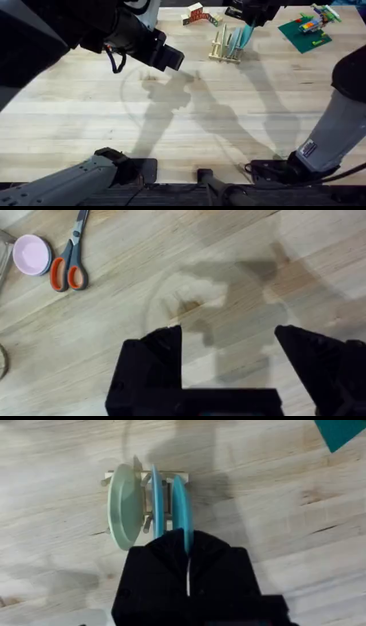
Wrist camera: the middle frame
distance from camera to the small pink dish at pixel (33, 254)?
42.2cm
Can I get the width of the small pink dish at pixel (33, 254)?
8.6cm
